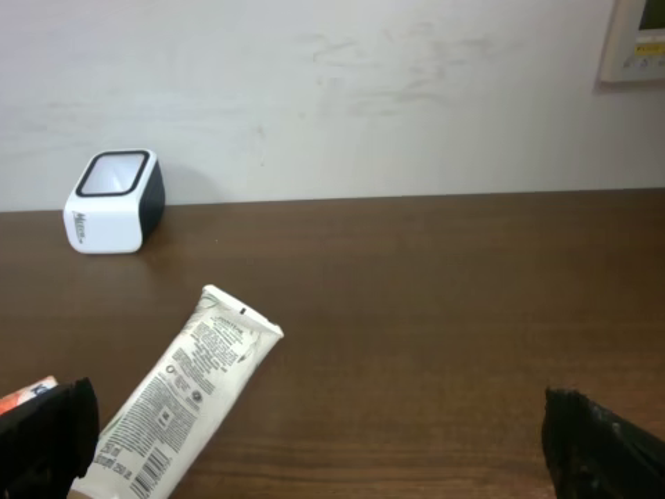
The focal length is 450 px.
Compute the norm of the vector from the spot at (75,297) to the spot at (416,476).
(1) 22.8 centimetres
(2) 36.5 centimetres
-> 2
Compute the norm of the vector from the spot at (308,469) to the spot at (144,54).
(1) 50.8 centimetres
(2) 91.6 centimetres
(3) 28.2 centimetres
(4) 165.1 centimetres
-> 1
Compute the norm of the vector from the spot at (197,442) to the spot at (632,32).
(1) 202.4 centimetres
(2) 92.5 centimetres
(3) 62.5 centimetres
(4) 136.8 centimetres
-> 3
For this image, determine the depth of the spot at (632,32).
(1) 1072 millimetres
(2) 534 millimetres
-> 2
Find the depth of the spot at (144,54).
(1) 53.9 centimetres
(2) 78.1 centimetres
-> 1
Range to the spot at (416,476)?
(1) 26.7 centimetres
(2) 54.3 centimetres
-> 1
